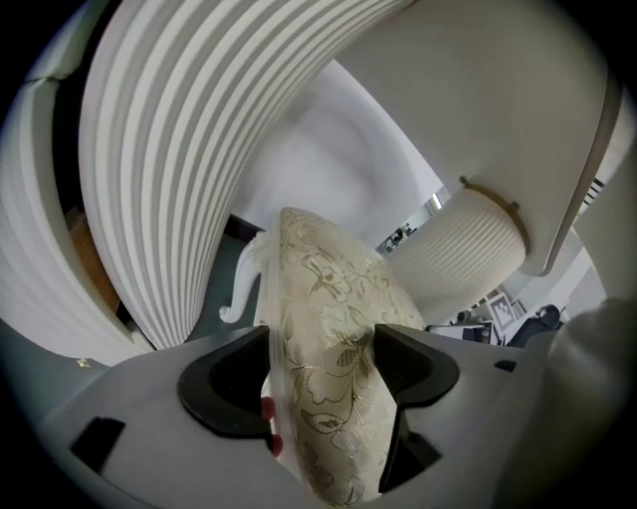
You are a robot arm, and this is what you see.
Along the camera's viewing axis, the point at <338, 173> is 52.6 cm out.
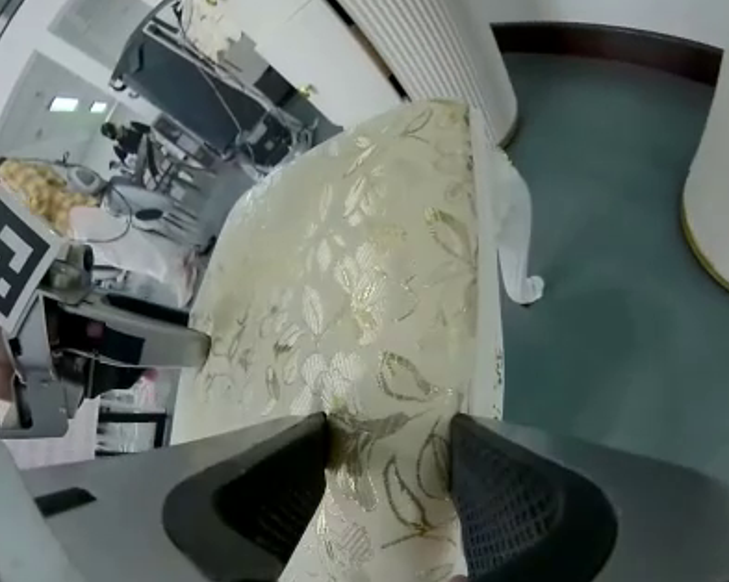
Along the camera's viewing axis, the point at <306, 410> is 11.1 cm out.
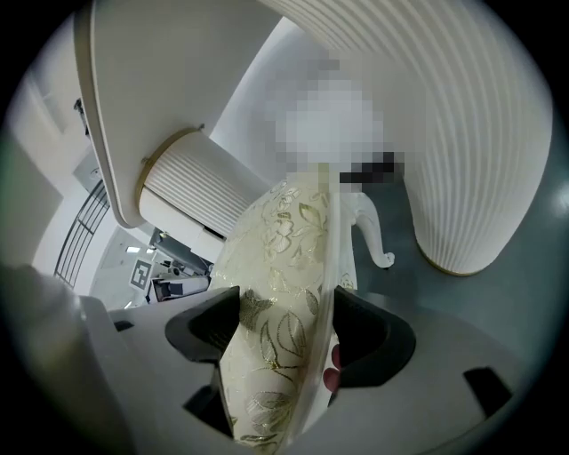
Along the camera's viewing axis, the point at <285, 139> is 59.2 cm out.
